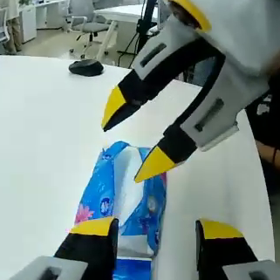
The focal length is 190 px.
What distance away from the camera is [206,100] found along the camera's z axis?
115 mm

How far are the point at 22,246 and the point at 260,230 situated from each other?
344 mm

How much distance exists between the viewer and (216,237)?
0.08 meters

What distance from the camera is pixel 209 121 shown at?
4.60 inches

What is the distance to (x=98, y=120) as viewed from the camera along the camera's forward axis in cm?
35.1

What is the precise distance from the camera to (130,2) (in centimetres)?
314.2

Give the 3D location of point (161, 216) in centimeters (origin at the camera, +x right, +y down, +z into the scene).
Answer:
(2.4, 9.3, 20.8)

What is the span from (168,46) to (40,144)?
0.27 meters

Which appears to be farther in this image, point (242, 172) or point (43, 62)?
point (43, 62)

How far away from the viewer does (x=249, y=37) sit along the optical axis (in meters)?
0.06

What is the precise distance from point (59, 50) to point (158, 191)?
3.01 metres

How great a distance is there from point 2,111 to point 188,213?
0.44 m

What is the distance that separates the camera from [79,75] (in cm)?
47.4

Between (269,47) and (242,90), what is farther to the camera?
(242,90)

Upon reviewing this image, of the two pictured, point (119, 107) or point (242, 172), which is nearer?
point (119, 107)

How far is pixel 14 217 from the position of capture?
19.6 centimetres

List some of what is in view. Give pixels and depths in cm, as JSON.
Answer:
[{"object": "flowered pack", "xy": [123, 191], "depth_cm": 18.9}]

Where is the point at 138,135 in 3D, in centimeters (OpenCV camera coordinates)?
(-0.3, -0.8, 33.5)
